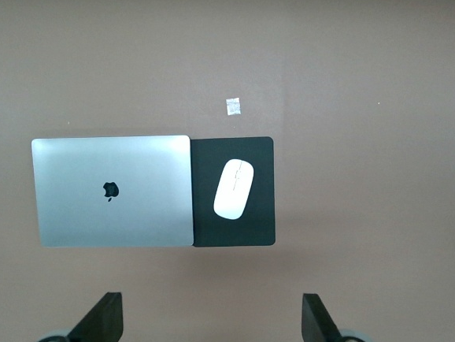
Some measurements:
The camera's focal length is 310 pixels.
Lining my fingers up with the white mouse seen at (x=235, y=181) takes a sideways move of 16 mm to the right.
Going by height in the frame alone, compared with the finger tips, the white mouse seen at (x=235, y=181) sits higher.
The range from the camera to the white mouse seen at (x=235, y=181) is 573 mm.
